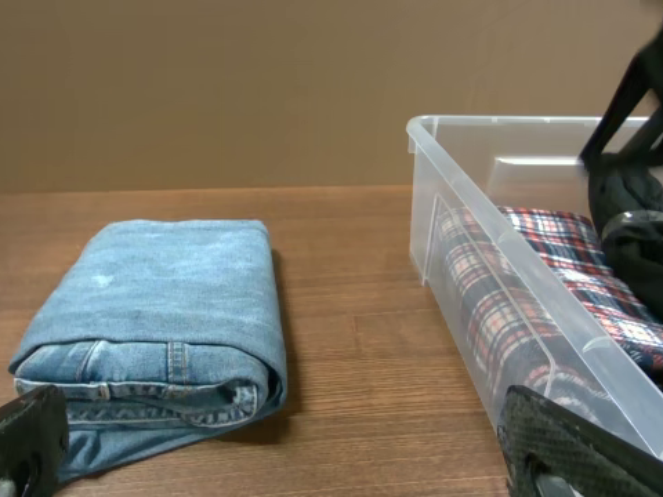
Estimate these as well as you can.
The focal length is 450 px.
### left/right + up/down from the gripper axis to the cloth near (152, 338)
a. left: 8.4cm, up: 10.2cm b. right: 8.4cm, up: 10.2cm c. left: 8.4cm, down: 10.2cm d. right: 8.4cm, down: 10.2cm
c

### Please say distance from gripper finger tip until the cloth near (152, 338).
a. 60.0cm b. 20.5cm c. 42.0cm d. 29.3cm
b

